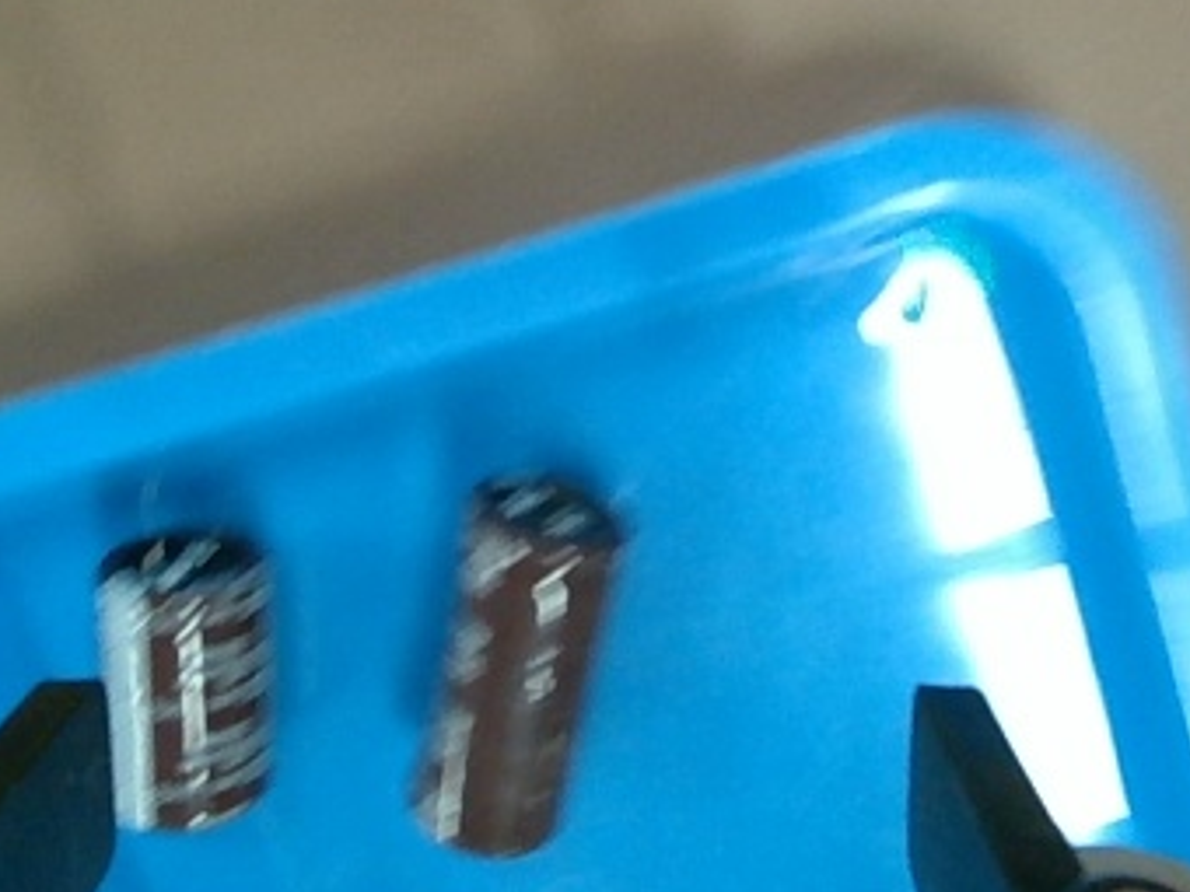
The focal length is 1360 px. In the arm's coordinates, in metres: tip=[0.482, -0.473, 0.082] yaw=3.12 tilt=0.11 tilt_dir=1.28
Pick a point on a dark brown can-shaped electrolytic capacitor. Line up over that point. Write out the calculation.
Dark brown can-shaped electrolytic capacitor: pixel (540, 547)
Where the gripper would land: (541, 570)
Error right in the image: about 0.000 m
Error up in the image: about 0.003 m
Image right, in the arm's axes = (cos(yaw), sin(yaw)) = (cos(3.12), sin(3.12)) = (-1.000, 0.022)
Image up, in the arm's axes = (-sin(yaw), cos(yaw)) = (-0.022, -1.000)
Move = error right * image right + error up * image up = 0.000 * (-1.000, 0.022) + 0.003 * (-0.022, -1.000) = (0.000, -0.003) m
Target = tip + move = (0.482, -0.473) + (0.000, -0.003) = (0.482, -0.476) m
Distance to move = sqrt(0.000^2 + (-0.003)^2) = 0.003 m
Lined up to begin with (within 0.02 m)? 0.003 < 0.02, so yes
